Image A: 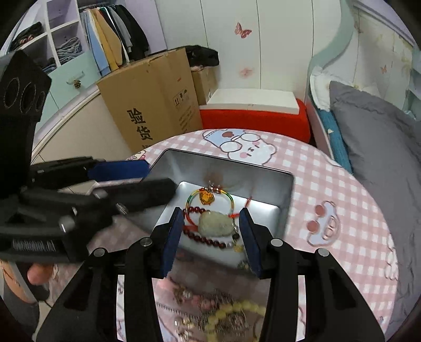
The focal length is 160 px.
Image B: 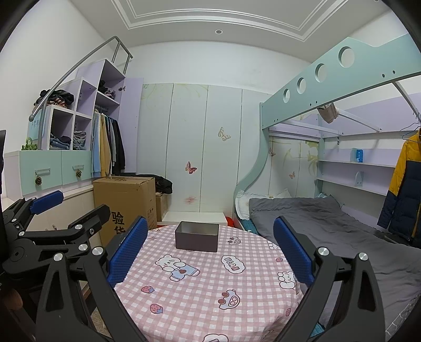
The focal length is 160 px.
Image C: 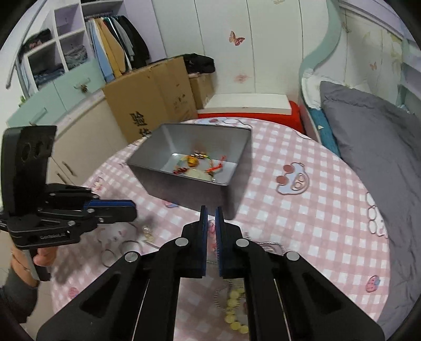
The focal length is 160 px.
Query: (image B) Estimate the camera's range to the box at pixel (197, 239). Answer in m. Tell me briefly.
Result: 0.494 meters.
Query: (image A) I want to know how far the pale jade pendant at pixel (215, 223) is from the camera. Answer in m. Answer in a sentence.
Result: It's about 0.172 meters away.
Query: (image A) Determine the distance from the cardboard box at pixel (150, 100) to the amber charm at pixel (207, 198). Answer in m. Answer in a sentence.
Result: It comes to 0.662 meters.
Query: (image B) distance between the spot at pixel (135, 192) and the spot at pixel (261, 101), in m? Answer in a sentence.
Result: It comes to 1.639 meters.
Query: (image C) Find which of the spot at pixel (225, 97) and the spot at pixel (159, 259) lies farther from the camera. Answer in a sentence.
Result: The spot at pixel (225, 97) is further.
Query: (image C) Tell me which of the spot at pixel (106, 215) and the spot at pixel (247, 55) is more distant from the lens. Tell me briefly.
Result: The spot at pixel (247, 55).
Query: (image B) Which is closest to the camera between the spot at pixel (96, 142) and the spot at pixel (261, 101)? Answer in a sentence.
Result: That would be the spot at pixel (96, 142).
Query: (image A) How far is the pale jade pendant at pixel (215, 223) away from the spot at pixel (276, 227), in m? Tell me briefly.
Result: Straight line: 0.070 meters.
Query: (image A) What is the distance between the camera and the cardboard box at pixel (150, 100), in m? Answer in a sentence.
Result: It's 0.678 meters away.
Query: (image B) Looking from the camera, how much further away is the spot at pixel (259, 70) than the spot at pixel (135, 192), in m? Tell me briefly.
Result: By about 0.699 meters.
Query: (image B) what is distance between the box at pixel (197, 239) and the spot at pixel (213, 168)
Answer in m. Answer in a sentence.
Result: The distance is about 1.296 meters.
